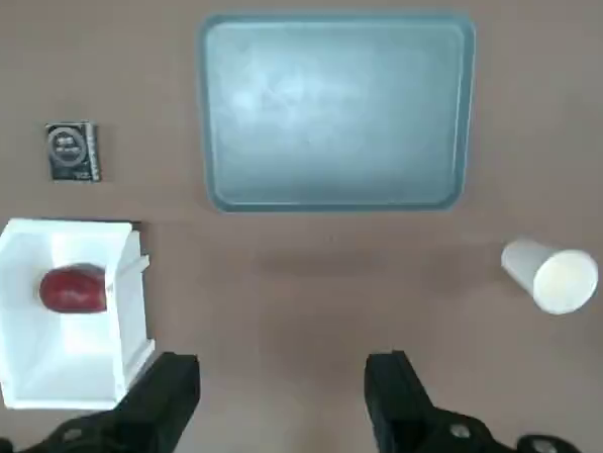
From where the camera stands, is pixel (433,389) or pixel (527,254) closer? Pixel (527,254)
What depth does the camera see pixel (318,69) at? 51 centimetres
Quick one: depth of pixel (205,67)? 51 centimetres
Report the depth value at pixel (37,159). 54 centimetres
